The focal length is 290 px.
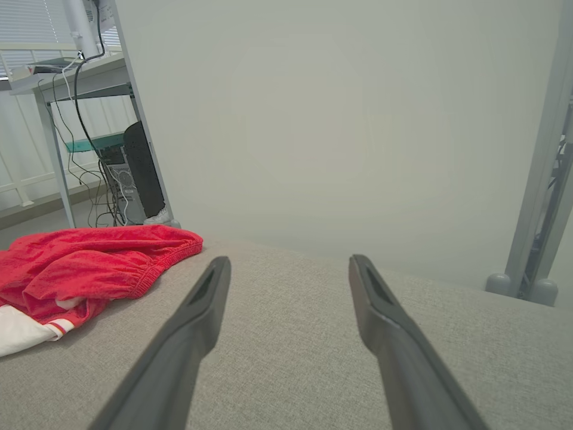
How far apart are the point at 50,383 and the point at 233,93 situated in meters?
0.674

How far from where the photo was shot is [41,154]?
2.231m

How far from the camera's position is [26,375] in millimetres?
270

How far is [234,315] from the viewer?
1.033 feet

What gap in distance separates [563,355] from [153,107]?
102.7 cm

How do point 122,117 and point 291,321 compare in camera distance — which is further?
point 122,117

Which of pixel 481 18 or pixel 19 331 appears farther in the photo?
pixel 481 18

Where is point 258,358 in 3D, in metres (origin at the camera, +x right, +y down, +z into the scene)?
(-0.026, 0.129, 0.254)

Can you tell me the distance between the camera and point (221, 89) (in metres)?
0.760

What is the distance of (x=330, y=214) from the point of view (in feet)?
2.362

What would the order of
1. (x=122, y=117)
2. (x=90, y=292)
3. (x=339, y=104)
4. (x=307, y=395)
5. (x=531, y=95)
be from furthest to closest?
(x=122, y=117)
(x=339, y=104)
(x=531, y=95)
(x=90, y=292)
(x=307, y=395)

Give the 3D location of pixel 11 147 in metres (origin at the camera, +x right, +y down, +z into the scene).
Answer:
(-1.981, -0.487, 2.094)

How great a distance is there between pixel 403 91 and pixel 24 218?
2637mm

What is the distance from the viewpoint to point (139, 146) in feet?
5.033

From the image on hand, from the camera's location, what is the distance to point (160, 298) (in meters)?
0.363

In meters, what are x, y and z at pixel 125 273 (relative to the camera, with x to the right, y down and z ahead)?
(-0.199, 0.072, 0.355)

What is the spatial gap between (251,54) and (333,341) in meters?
0.647

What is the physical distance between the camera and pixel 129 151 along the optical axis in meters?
1.523

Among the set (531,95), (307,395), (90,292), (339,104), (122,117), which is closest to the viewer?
(307,395)

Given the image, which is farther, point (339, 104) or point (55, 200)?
point (55, 200)

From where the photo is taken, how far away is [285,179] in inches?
29.76

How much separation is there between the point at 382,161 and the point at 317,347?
453 millimetres

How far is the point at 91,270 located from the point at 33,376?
12.0 centimetres
